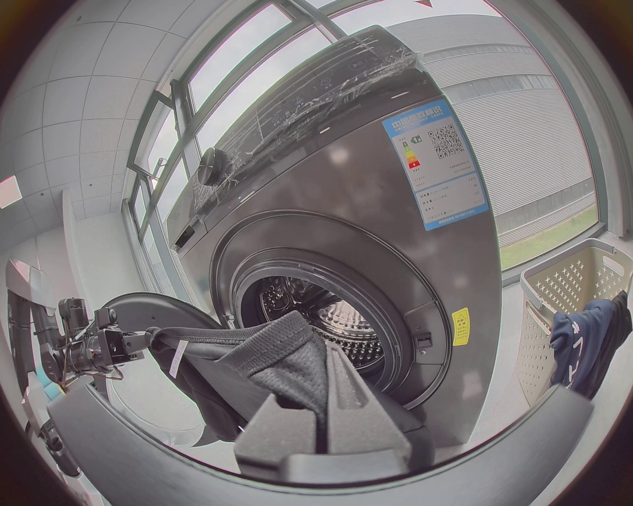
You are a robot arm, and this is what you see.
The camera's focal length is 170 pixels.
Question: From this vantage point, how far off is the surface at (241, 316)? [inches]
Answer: 12.7 in from the camera.

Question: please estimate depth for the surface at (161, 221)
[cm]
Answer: Depth: 199.3 cm.

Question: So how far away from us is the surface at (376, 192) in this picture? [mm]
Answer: About 152 mm from the camera.

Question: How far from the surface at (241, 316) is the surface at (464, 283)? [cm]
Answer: The distance is about 37.0 cm.

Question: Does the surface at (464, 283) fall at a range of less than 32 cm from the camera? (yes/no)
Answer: Yes.

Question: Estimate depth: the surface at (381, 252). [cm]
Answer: About 17.1 cm.

